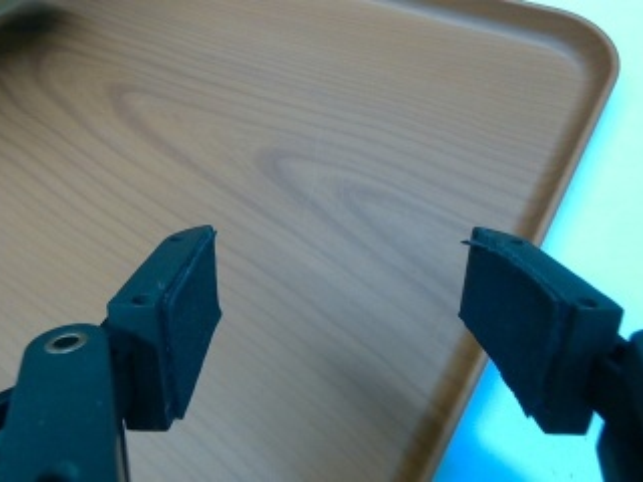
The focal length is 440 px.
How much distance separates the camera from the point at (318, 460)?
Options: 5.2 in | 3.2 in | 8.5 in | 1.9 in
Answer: 5.2 in
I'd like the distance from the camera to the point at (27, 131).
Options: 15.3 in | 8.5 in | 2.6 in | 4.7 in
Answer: 8.5 in
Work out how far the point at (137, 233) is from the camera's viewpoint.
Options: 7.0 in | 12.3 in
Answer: 7.0 in
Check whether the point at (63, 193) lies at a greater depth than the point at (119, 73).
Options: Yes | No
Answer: No
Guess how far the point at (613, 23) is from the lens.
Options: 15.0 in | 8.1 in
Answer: 8.1 in
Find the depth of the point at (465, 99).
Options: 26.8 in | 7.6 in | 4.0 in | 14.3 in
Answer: 7.6 in
